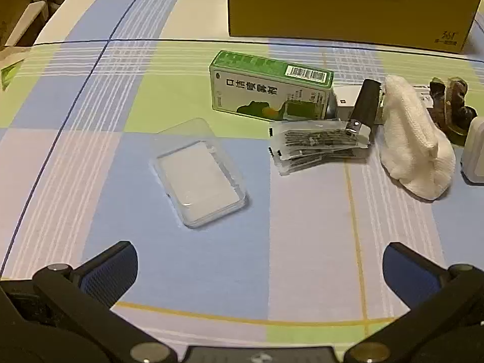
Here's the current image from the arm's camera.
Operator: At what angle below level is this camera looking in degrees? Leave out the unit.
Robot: 54
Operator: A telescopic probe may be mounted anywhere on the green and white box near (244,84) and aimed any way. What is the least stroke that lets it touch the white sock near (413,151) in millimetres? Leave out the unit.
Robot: 49
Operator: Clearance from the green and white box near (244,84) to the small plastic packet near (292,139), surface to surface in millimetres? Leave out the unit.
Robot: 13
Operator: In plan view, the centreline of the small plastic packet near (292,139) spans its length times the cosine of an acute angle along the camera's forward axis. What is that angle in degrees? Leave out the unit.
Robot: 86
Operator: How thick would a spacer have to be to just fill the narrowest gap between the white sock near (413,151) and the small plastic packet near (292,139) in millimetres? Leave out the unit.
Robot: 15
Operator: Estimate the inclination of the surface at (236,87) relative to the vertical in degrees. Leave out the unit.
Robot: 2
